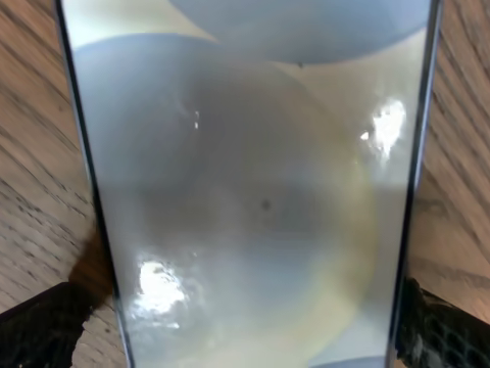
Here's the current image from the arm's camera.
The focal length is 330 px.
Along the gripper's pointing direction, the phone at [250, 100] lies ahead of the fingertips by 0.9 cm.
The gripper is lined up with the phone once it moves 0.2 cm right and 5.5 cm up.
